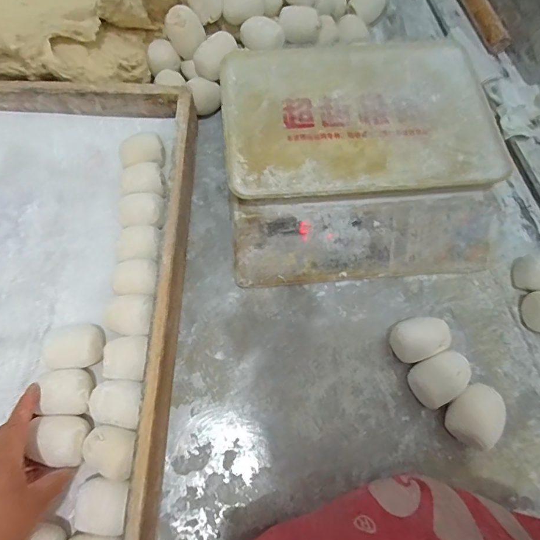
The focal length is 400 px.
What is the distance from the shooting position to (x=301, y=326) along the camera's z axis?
0.507 meters

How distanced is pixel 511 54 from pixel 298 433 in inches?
27.76

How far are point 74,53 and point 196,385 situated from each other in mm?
497

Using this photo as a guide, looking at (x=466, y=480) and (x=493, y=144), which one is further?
(x=493, y=144)

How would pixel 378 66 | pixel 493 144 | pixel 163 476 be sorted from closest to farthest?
pixel 163 476
pixel 493 144
pixel 378 66

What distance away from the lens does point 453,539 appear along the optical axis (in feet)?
1.079

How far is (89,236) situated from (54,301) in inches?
3.82

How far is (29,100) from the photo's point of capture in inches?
21.95

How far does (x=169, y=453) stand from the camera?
17.46 inches

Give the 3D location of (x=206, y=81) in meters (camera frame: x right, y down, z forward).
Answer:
(-0.096, -0.280, 0.596)

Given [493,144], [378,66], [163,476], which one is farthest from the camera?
[378,66]

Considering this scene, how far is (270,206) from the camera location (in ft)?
1.600

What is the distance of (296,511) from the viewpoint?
429mm

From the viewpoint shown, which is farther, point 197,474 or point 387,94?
point 387,94

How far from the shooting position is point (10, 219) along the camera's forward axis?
1.767 ft

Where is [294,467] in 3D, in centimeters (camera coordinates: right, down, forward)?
(2.7, 21.8, 44.7)

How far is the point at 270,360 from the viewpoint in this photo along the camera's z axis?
48.8cm

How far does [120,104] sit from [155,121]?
2.08 inches

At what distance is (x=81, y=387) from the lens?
42.8cm

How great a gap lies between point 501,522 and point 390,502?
4.07 inches

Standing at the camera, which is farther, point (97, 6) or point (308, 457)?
point (97, 6)

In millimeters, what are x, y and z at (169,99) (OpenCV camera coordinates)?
(-140, -238, 556)

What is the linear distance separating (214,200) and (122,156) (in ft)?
0.466
